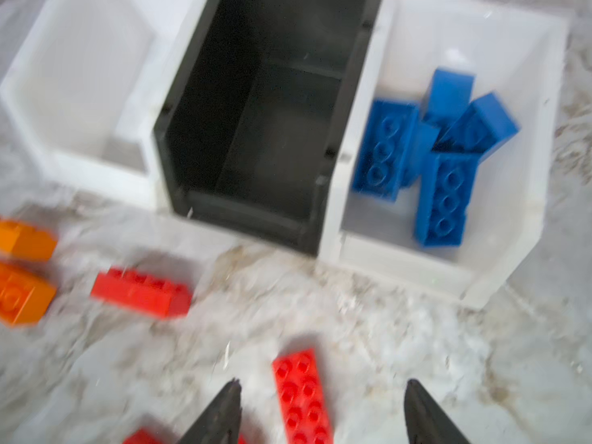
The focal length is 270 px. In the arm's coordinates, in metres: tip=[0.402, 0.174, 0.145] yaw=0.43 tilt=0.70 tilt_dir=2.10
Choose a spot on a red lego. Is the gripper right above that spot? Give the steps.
Red lego: pixel (298, 381)
Spot straight below the gripper: (333, 343)
Gap right in the picture ≈ -0.026 m
Gap up in the picture ≈ -0.023 m
Picture right, in the arm's axes = (cos(yaw), sin(yaw)) = (cos(0.43), sin(0.43)) = (0.909, 0.417)
Picture up, in the arm's axes = (-sin(yaw), cos(yaw)) = (-0.417, 0.909)
Move = gap right × picture right + gap up × picture up = -0.026 × (0.909, 0.417) + (-0.023) × (-0.417, 0.909) = (-0.014, -0.032) m
Target = tip + move = (0.402, 0.174) + (-0.014, -0.032) = (0.388, 0.142) m
Length of the move = √((-0.014)² + (-0.032)²) = 0.035 m
Lined up (within 0.02 m)? 0.035 ≥ 0.02, so no
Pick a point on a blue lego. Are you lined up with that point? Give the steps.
Blue lego: pixel (448, 168)
Spot straight below the gripper: (333, 343)
Gap right in the picture ≈ 0.090 m
Gap up in the picture ≈ 0.123 m
Picture right, in the arm's axes = (cos(yaw), sin(yaw)) = (cos(0.43), sin(0.43)) = (0.909, 0.417)
Picture up, in the arm's axes = (-sin(yaw), cos(yaw)) = (-0.417, 0.909)
Move = gap right × picture right + gap up × picture up = 0.090 × (0.909, 0.417) + 0.123 × (-0.417, 0.909) = (0.031, 0.149) m
Target = tip + move = (0.402, 0.174) + (0.031, 0.149) = (0.433, 0.323) m
Length of the move = √(0.031² + 0.149²) = 0.152 m
Lined up (within 0.02 m)? 0.152 ≥ 0.02, so no
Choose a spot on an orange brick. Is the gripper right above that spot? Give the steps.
Orange brick: pixel (10, 237)
Spot straight below the gripper: (333, 343)
Gap right in the picture ≈ -0.260 m
Gap up in the picture ≈ 0.082 m
Picture right, in the arm's axes = (cos(yaw), sin(yaw)) = (cos(0.43), sin(0.43)) = (0.909, 0.417)
Picture up, in the arm's axes = (-sin(yaw), cos(yaw)) = (-0.417, 0.909)
Move = gap right × picture right + gap up × picture up = -0.260 × (0.909, 0.417) + 0.082 × (-0.417, 0.909) = (-0.271, -0.034) m
Target = tip + move = (0.402, 0.174) + (-0.271, -0.034) = (0.131, 0.140) m
Length of the move = √((-0.271)² + (-0.034)²) = 0.273 m
Lined up (within 0.02 m)? 0.273 ≥ 0.02, so no
